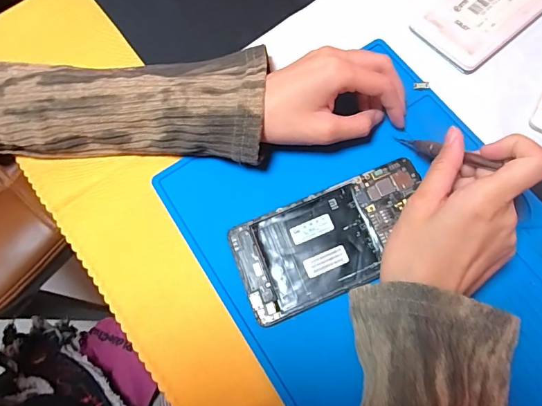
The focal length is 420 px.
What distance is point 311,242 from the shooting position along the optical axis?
0.308 meters

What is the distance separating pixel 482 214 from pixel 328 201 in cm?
11.4

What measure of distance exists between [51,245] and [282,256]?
1.703ft

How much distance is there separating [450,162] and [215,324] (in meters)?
0.191

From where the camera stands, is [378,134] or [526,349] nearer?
[526,349]

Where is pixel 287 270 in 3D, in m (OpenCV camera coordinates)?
(0.013, 0.046, 0.304)

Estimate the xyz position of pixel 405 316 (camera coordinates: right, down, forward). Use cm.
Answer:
(7.7, 6.4, 24.2)

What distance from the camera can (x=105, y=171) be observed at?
13.78 inches

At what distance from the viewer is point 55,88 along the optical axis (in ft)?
1.025

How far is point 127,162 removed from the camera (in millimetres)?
350

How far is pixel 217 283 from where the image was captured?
31.3 centimetres

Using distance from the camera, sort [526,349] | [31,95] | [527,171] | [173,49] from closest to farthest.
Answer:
1. [527,171]
2. [526,349]
3. [31,95]
4. [173,49]

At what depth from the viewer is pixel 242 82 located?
30.2 centimetres

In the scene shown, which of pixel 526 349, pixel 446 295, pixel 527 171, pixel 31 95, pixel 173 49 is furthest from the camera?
pixel 173 49

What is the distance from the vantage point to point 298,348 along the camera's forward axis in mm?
294

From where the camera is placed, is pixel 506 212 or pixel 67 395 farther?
pixel 67 395

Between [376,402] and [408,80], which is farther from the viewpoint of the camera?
[408,80]

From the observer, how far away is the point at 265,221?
313mm

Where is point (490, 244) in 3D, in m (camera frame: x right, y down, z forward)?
(0.125, 0.023, 0.235)

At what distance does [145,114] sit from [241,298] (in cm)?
14.8

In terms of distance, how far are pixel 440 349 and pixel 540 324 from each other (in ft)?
0.305

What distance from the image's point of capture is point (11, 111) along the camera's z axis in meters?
0.316

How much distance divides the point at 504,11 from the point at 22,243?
711 millimetres
